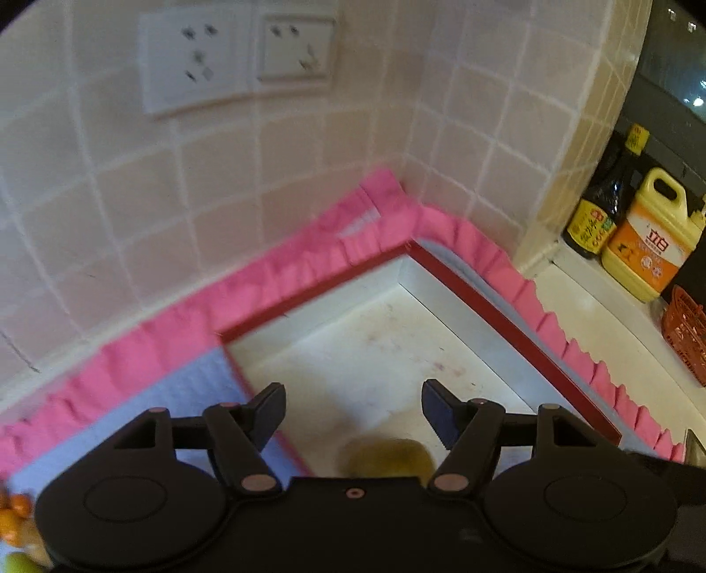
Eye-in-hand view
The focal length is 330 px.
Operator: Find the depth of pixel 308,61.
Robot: 23 cm
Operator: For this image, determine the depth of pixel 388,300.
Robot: 37 cm
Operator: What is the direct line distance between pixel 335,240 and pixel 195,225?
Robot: 17 cm
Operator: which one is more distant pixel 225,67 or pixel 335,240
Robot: Pixel 335,240
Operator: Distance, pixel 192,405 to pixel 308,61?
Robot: 32 cm
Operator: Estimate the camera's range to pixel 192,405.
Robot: 25 cm
